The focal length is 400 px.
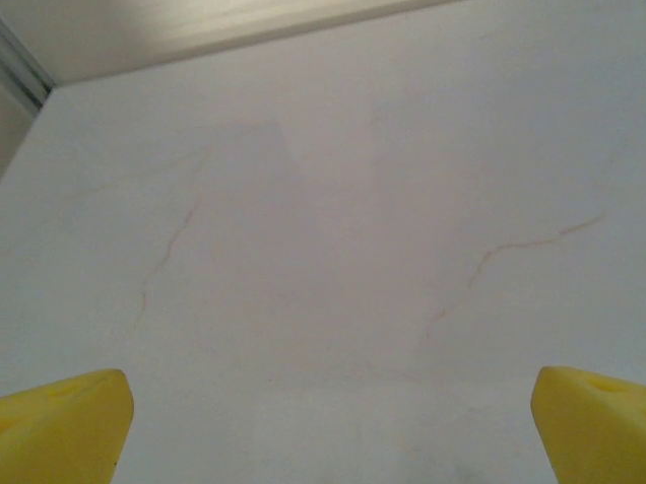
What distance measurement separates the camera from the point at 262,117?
1.154 ft

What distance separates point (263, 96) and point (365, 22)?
141 millimetres

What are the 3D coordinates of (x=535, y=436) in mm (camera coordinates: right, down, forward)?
(97, 89, 180)

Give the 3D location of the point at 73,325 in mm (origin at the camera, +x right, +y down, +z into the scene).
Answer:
(-167, 56, 266)

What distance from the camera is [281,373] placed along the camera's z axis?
0.721 feet

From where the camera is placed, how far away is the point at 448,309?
0.221 meters

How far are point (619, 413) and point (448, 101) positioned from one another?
288 millimetres

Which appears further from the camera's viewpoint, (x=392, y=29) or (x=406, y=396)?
(x=392, y=29)

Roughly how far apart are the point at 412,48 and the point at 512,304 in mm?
263

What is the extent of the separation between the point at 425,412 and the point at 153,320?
0.566 feet

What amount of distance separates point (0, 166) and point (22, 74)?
0.119m

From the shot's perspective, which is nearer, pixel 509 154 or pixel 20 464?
pixel 20 464

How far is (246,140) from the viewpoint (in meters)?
0.338

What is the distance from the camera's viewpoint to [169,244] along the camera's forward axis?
28.9cm

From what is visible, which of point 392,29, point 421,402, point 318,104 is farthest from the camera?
point 392,29

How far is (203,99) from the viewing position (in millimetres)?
385

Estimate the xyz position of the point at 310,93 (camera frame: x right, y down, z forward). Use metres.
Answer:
(-0.011, -0.133, 0.358)

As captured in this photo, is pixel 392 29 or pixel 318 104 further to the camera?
pixel 392 29

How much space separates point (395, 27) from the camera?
0.392m

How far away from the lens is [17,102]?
1.523 ft

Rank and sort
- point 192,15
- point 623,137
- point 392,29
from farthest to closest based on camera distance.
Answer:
point 192,15
point 392,29
point 623,137

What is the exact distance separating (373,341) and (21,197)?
341 millimetres

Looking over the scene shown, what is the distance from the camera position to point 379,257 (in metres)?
0.248
